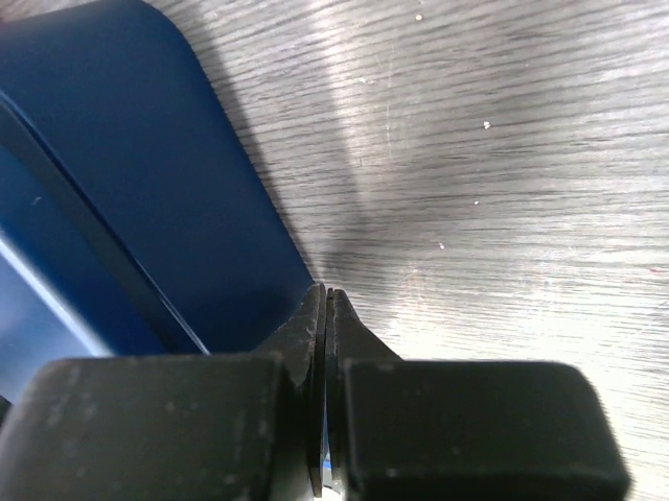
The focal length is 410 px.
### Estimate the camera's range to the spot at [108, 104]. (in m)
0.10m

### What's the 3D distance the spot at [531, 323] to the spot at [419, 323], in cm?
4cm

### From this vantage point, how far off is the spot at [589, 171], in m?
0.09m

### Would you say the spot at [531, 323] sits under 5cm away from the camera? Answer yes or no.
no

